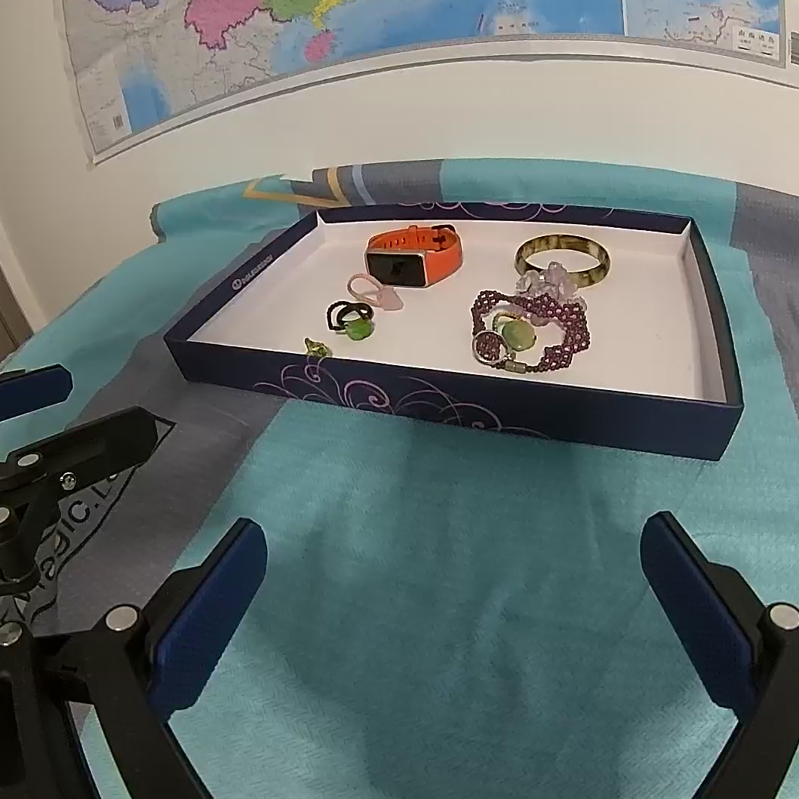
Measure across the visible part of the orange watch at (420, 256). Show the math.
True size ≈ 6.2 cm
Endpoints: (365, 256), (462, 256)
Size in the image = 462 − 365 = 97 px
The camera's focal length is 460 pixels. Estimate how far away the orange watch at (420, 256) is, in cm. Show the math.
Distance = focal length × true size / size in the image = 460 × 6.2 / 97 = 29.4 cm
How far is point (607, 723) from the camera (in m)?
0.103
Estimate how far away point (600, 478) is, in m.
0.170
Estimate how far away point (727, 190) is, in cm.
29.8
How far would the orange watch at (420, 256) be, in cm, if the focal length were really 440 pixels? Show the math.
Distance = focal length × true size / size in the image = 440 × 6.2 / 97 = 28.1 cm
